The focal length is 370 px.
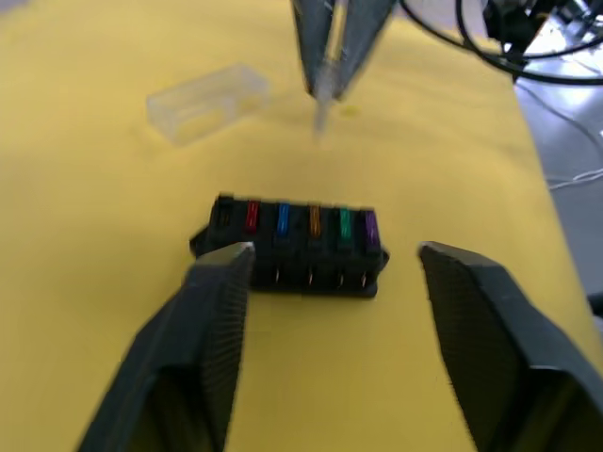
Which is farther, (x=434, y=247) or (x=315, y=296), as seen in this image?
(x=315, y=296)

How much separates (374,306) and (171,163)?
0.537 ft

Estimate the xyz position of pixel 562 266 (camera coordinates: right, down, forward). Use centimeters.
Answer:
(17.3, 3.0, 24.1)

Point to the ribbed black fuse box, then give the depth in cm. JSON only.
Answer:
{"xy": [299, 244], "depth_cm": 18.9}

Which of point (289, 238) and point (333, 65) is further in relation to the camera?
point (289, 238)

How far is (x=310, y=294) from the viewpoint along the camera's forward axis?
19.6 centimetres

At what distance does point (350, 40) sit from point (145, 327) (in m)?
0.083

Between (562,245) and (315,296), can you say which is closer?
(315,296)

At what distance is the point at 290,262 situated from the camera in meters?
0.186

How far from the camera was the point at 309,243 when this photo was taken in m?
0.186

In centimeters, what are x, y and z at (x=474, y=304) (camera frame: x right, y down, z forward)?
(3.3, 1.6, 6.9)

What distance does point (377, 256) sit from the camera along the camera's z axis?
0.191 meters

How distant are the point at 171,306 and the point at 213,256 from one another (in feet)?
0.060

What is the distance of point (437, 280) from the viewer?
88 mm

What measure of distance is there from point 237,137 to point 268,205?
9.9cm

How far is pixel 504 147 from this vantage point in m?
0.323

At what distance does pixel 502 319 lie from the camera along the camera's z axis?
0.201 feet

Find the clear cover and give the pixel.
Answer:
[206, 101]

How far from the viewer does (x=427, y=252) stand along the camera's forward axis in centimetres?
9.4
